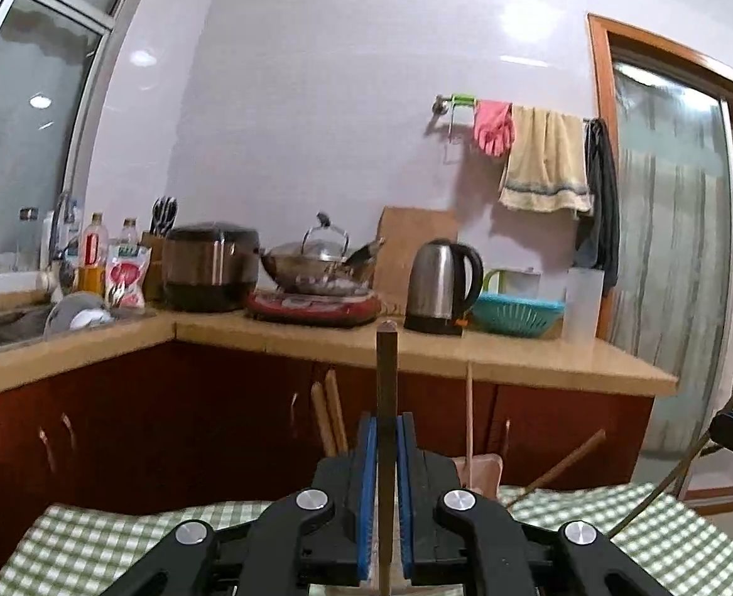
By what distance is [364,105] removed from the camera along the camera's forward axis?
128.5 cm

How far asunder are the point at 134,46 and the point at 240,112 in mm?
567

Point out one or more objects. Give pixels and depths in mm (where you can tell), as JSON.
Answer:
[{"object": "dark wooden chopstick", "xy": [387, 364]}, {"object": "kettle", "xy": [441, 289], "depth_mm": 916}]

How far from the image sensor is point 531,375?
0.669 m

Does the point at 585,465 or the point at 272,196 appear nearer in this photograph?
the point at 585,465

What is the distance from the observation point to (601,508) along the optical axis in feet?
1.558

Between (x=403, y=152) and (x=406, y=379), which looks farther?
(x=403, y=152)

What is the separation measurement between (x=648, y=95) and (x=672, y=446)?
167.8cm

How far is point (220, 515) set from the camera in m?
0.453

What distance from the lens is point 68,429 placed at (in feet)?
1.645

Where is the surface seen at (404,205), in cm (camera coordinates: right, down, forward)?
(12.5, -31.3, 128.0)

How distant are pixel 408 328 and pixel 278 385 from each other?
353 mm

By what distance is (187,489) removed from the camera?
0.864 metres

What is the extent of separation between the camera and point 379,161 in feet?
4.223

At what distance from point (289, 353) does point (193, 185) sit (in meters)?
1.053

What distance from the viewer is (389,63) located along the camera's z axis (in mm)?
1256

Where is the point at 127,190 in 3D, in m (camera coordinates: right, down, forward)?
(-0.921, -0.430, 1.251)
